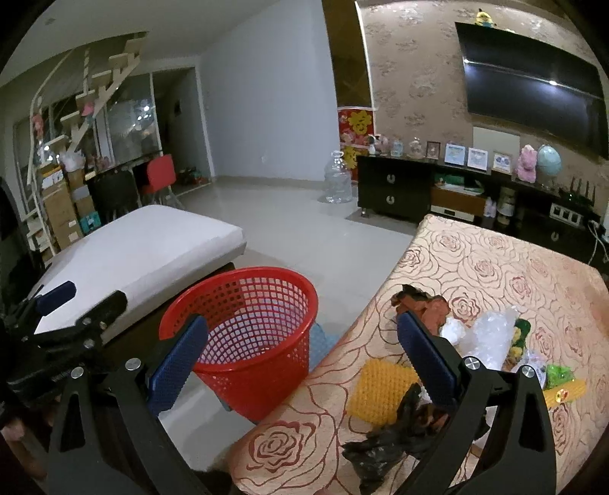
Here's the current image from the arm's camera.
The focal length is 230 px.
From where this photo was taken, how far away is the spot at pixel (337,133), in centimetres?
190.4
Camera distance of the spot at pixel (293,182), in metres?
2.517
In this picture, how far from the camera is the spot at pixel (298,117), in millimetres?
2081
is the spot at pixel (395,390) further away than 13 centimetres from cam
yes
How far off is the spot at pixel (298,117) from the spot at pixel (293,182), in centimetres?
72.1
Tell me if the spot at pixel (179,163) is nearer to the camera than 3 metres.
no
